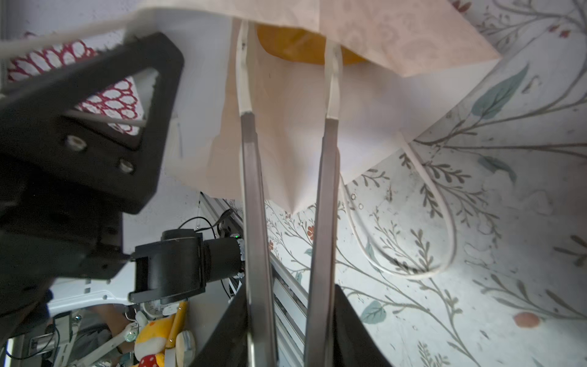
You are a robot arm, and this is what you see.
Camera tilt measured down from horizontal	39 degrees
